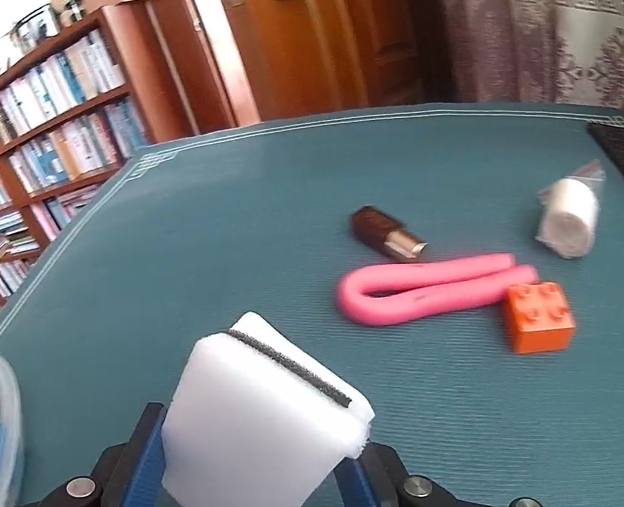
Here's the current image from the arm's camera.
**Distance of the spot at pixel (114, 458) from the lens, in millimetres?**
74 mm.

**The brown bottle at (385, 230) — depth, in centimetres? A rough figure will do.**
26 cm.

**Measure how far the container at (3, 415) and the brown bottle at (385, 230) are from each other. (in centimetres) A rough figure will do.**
27 cm.

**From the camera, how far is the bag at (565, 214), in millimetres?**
212 mm.

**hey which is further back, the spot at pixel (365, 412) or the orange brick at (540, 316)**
The orange brick at (540, 316).

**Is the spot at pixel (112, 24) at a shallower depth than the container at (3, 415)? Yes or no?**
No.

